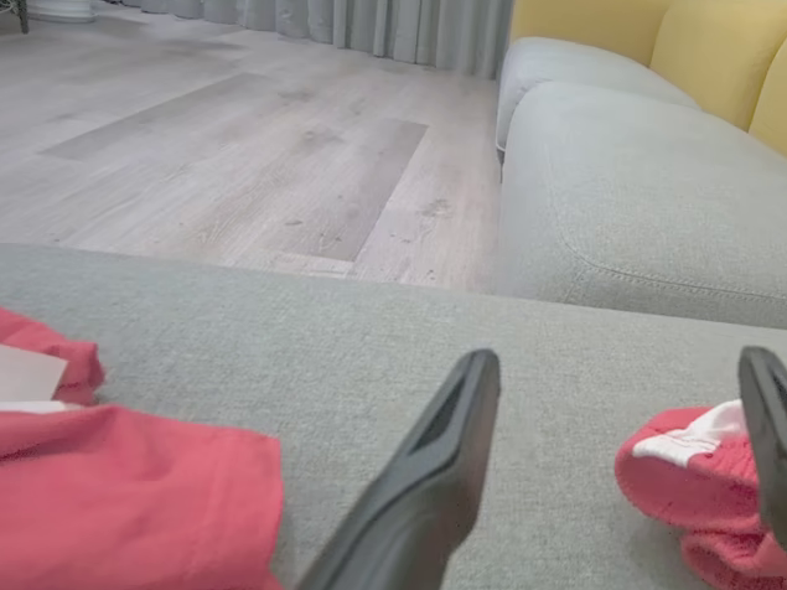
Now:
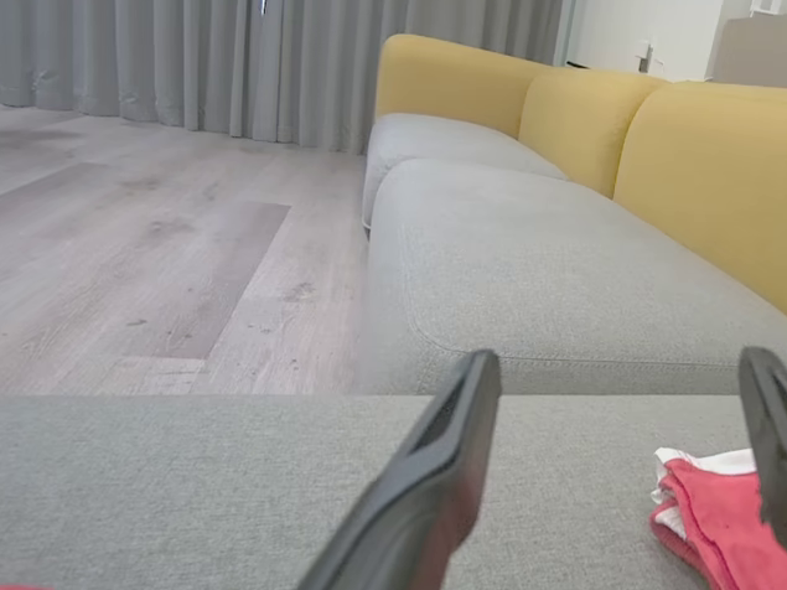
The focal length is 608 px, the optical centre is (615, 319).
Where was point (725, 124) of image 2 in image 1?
out of view
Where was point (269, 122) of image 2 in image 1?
[410, 42]
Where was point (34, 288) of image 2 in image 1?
[205, 185]
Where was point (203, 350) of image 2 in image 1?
[351, 253]
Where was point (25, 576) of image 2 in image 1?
[243, 425]
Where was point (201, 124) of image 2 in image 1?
[348, 42]
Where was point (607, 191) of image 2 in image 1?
[743, 124]
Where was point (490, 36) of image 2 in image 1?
out of view
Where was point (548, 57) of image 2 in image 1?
out of view
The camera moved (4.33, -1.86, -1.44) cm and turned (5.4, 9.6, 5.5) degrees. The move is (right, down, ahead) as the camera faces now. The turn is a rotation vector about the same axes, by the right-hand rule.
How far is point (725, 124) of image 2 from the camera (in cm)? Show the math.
Same point in image 1: out of view, so can't triangulate
Depth ~ 120.0 cm
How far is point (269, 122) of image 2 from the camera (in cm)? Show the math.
Same point in image 1: (410, 42)
Lens distortion: small
Without the rotation = (410, 42) rotated by (-5.4, -9.6, -5.5) degrees = (274, 117)
Parallax in x = 274 - 269 = 5 px, too small to triangulate
Depth ~ 309.0 cm
